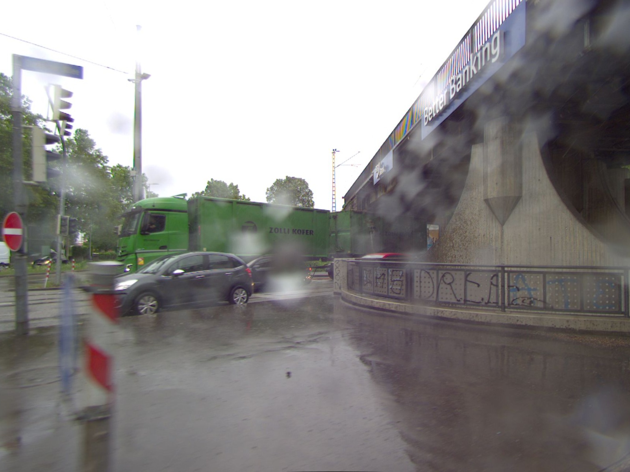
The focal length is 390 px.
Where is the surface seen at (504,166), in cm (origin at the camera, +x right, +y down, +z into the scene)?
(493, -175, 985)

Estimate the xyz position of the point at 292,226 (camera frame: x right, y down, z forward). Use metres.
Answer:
(-1.10, -0.46, 19.44)

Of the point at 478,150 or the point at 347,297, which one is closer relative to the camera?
the point at 347,297

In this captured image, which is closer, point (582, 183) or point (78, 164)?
point (582, 183)

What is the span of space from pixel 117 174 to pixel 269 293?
6156 centimetres

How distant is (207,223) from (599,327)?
47.1 ft

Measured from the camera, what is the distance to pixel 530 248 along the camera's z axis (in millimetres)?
9509

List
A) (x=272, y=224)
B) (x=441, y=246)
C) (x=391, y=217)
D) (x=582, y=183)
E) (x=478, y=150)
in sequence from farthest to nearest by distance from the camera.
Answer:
(x=391, y=217), (x=272, y=224), (x=582, y=183), (x=441, y=246), (x=478, y=150)

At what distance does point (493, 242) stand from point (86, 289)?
47.1ft

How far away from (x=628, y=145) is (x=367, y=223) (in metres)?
12.6

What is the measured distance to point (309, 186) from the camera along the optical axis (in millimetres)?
72545

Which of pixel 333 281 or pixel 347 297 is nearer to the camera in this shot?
pixel 347 297

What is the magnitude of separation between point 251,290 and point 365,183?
62.4ft

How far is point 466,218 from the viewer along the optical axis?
10901mm

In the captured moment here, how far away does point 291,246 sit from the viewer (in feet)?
63.6

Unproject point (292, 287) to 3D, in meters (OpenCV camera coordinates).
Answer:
(-0.87, 1.92, 15.15)

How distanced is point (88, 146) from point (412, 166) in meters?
53.5

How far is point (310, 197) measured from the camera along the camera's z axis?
2846 inches

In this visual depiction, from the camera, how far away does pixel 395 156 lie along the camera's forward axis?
63.5 feet

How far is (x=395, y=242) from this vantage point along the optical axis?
24121 millimetres

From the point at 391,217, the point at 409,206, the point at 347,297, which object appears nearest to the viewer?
the point at 347,297

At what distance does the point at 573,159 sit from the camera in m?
12.5

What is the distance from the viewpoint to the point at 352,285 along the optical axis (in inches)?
379
